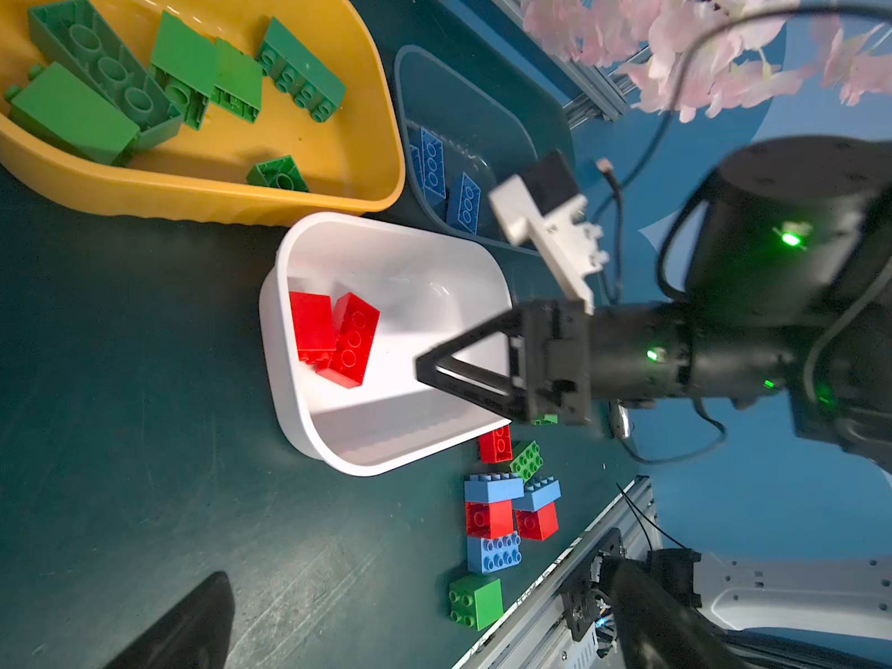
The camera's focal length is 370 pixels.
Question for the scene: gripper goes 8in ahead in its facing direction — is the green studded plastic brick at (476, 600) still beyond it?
no
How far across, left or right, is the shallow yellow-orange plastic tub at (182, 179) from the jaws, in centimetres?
left 11.7cm
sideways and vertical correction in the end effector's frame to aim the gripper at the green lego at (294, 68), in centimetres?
left 9.2cm, up 14.8cm
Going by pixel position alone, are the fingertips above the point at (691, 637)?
yes
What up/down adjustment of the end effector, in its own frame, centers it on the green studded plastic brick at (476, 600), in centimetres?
down 23.6cm
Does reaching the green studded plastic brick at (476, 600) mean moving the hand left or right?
right
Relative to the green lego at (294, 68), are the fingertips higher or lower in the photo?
lower
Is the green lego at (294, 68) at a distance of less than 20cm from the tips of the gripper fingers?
no
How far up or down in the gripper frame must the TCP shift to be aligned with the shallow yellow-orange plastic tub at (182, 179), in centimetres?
up 8.2cm
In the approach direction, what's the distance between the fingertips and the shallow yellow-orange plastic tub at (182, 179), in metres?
approximately 0.146m
